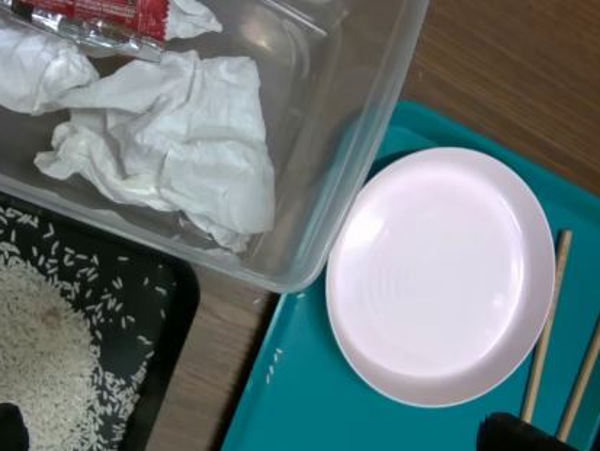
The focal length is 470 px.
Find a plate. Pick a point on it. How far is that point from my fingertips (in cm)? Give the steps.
Where the fingertips would meet: at (249, 430), depth ~ 9.5 cm
Plate: at (442, 264), depth ~ 35.5 cm
Ahead = object depth - fingertip depth = 35.5 - 9.5 = 26.0 cm
Right of the fingertips ~ 14.3 cm
Down from the fingertips ~ -3.3 cm
Total distance = sqrt(ahead**2 + right**2 + down**2) = sqrt(26.0**2 + 14.3**2 + (-3.3)**2) = 29.9 cm
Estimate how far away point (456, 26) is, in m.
0.345
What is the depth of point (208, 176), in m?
0.269
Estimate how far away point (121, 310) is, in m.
0.306
